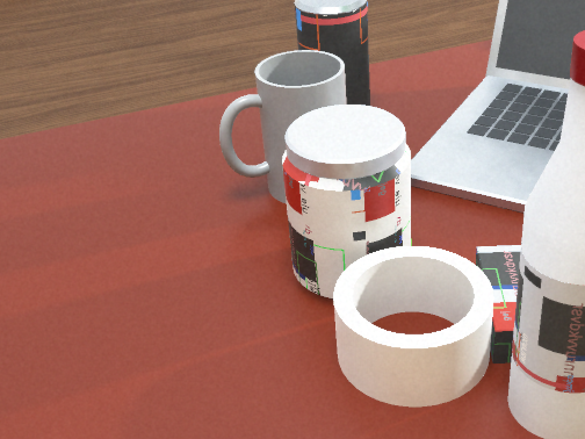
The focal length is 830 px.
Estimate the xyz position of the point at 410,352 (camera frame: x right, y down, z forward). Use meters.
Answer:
(0.068, 0.076, 0.478)

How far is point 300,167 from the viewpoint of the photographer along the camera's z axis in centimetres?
54.2

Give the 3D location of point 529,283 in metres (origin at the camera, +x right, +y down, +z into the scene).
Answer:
(0.124, 0.034, 0.428)

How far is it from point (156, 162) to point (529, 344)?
17.03 inches

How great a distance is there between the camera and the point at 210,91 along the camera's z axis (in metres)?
2.683

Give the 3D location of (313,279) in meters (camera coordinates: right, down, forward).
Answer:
(0.015, 0.042, 0.583)

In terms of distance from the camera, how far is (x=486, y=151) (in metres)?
0.719

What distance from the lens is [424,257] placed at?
0.545 meters

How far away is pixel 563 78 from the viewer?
806mm

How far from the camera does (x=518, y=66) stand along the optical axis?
0.827 metres

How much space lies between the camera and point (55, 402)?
1.750 ft

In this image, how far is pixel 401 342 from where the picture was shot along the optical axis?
48.1cm

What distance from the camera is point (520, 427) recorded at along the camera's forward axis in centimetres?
48.2
